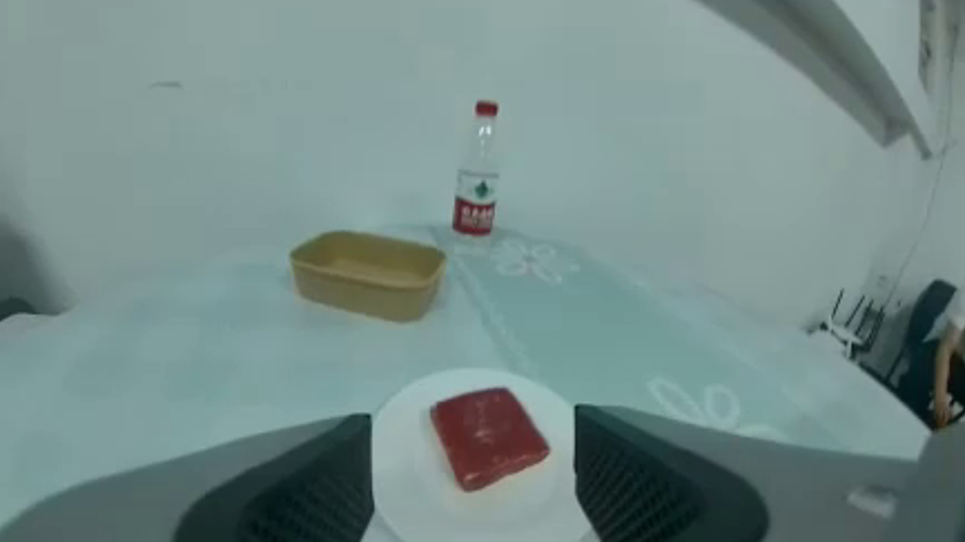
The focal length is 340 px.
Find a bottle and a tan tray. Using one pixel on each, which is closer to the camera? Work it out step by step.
Bottle: pixel (478, 186), depth ~ 49.3 cm
Tan tray: pixel (377, 293), depth ~ 34.0 cm
Comparison: 34.0 < 49.3
Closer to the camera: tan tray
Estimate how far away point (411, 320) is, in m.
0.354
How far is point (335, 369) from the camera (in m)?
0.275
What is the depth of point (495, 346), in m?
0.333
